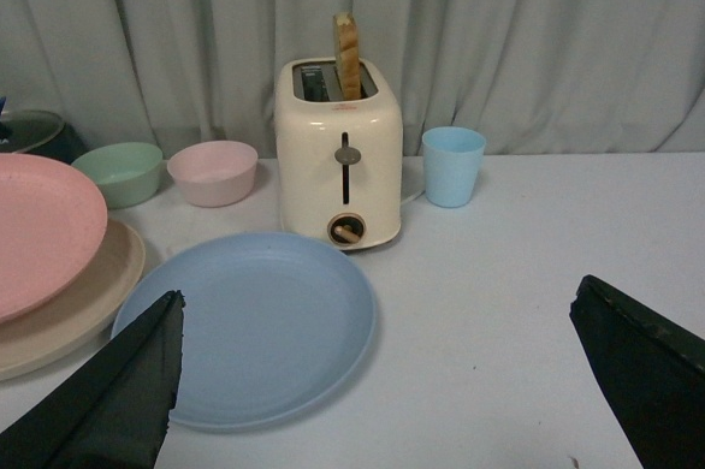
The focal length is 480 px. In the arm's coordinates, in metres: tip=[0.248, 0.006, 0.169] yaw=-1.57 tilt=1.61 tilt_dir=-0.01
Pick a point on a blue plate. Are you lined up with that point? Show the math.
Blue plate: at (254, 326)
Going straight down, the gripper lands: below the picture
Offset right in the picture ≈ -0.076 m
Offset up in the picture ≈ 0.251 m
Picture right, in the arm's axes = (cos(yaw), sin(yaw)) = (cos(-1.57), sin(-1.57)) = (0.001, -1.000)
Picture up, in the arm's axes = (-sin(yaw), cos(yaw)) = (1.000, 0.001)
Move = offset right * picture right + offset up * picture up = -0.076 * (0.001, -1.000) + 0.251 * (1.000, 0.001) = (0.251, 0.076) m
Goal = tip + move = (0.248, 0.006) + (0.251, 0.076) = (0.499, 0.082) m
Distance to move = sqrt(0.251^2 + 0.076^2) = 0.262 m
Lined up (within 0.02 m)? 0.262 >= 0.02, so no
